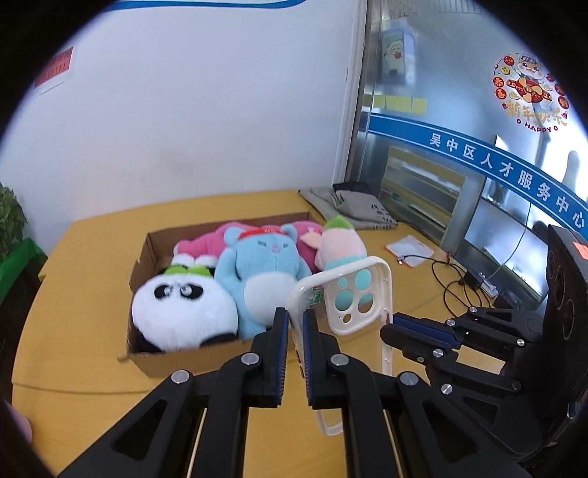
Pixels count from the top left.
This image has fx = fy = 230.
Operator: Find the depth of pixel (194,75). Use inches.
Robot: 22.3
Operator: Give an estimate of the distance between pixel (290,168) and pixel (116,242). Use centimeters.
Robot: 76.3
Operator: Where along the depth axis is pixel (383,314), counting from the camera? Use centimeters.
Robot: 14.7
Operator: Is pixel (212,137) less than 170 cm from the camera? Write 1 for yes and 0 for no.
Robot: 1
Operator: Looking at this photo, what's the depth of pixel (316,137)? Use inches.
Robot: 36.2
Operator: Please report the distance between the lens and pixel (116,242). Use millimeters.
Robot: 538
